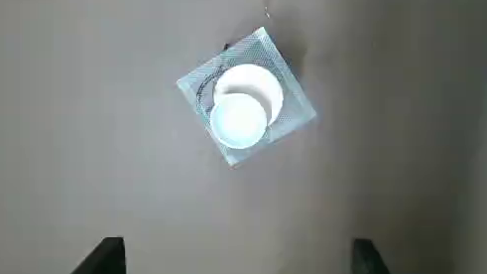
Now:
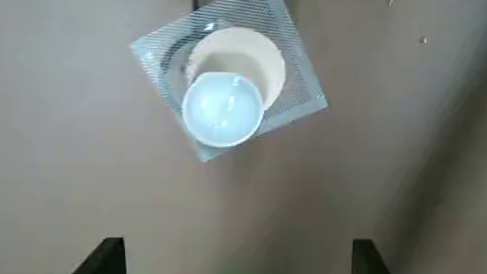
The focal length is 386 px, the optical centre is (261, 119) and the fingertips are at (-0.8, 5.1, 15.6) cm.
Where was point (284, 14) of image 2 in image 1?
[276, 52]
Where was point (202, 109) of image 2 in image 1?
[224, 120]
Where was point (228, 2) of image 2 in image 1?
[238, 48]
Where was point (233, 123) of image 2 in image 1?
[247, 130]
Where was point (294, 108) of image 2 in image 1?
[292, 121]
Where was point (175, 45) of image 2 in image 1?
[205, 80]
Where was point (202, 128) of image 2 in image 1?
[225, 134]
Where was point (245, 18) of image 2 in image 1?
[250, 57]
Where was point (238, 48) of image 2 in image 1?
[247, 80]
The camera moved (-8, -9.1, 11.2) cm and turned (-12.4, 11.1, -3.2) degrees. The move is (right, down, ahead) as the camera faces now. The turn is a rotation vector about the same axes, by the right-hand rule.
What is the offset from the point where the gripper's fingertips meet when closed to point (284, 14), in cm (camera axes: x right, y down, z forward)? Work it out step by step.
In image 1: (276, 52)
Lens distortion: small
With the camera's turn undone = (276, 52) rotated by (12.4, -11.1, 3.2) degrees = (205, -42)
Parallax in x = 205 - 284 = -79 px
Pixels from centre = 205 - 261 = -56 px
Depth = (focal length × move right - pixels from centre × move ahead) / parallax = (386 × (-8) - (-56) × 11.2) / (-79) = (-3088 - (-627.2)) / (-79) = -2460.8 / (-79) = 31.1 cm
Right of the camera = (x - centre x) × depth / focal length = (284 - 261) × 31.1 / 386 = 1.9 cm
Down from the camera = (y - centre y) × depth / focal length = (14 - 119) × 31.1 / 386 = -8.5 cm
Offset = (right, down, depth) - fingertips = (1.9, -8.5, 31.1) - (-0.8, 5.1, 15.6) = (2.7, -13.6, 15.5) cm
Would the fingertips close on that exact spot? no
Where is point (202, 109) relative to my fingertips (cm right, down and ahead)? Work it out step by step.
In image 1: (224, 120)
Lens distortion: small
With the camera's turn undone = (224, 120) rotated by (12.4, -11.1, 3.2) degrees = (146, 29)
Parallax in y = 29 - 109 = -80 px
Pixels from centre = 29 - 119 = -90 px
Depth = (focal length × move down - pixels from centre × move ahead) / parallax = (386 × (-9.1) - (-90) × 11.2) / (-80) = (-3512.6 - (-1008)) / (-80) = -2504.6 / (-80) = 31.3 cm
Right of the camera = (x - centre x) × depth / focal length = (202 - 261) × 31.3 / 386 = -4.8 cm
Down from the camera = (y - centre y) × depth / focal length = (109 - 119) × 31.3 / 386 = -0.8 cm
Offset = (right, down, depth) - fingertips = (-4.8, -0.8, 31.3) - (-0.8, 5.1, 15.6) = (-4.0, -5.9, 15.7) cm
Would the fingertips close on that exact spot? no
